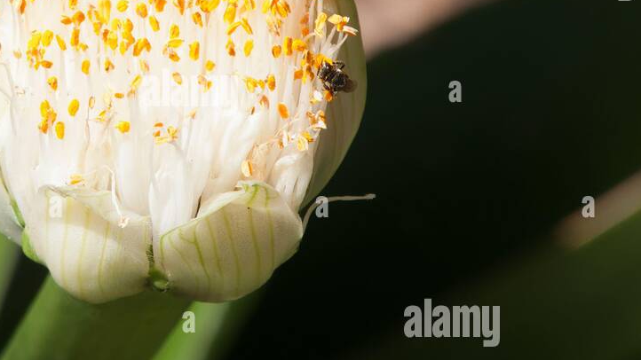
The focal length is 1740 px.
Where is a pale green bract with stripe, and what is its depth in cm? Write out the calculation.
Location: (231, 244)
Edges: (168, 280), (292, 209)
Span in the image = √((292 - 168)² + (280 - 209)²) = 143 px
Real span ≈ 1.5 cm
Distance from the camera = focal length · real span / span in the image = 1740 · 1.5 / 143 = 18.3 cm
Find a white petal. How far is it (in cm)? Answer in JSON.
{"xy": [343, 101], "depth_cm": 20.2}
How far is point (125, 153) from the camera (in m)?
0.194
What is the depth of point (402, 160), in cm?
28.1
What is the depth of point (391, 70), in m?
0.285
